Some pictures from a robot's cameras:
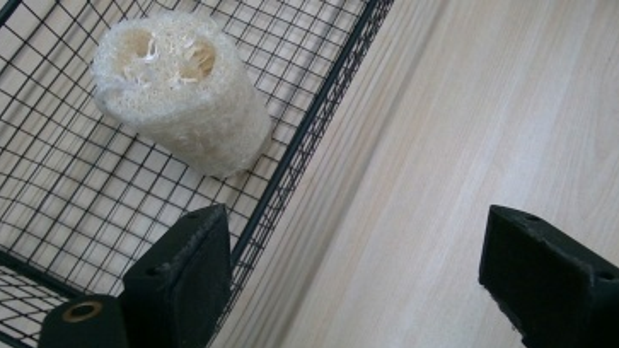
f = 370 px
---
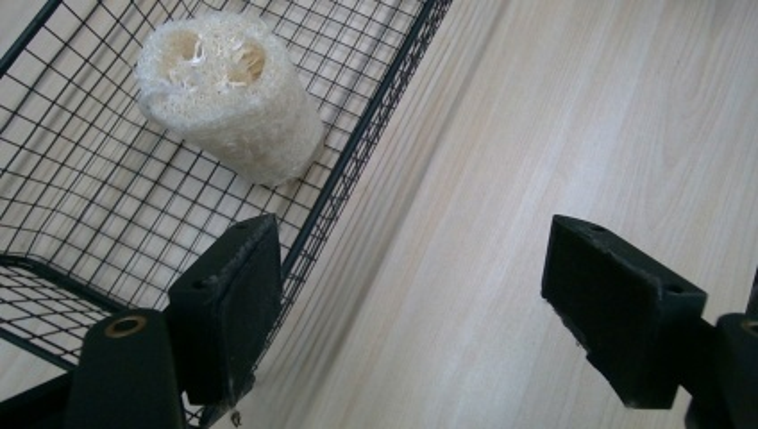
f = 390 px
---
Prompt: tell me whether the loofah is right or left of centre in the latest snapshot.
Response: Left.

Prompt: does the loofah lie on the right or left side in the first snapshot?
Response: Left.

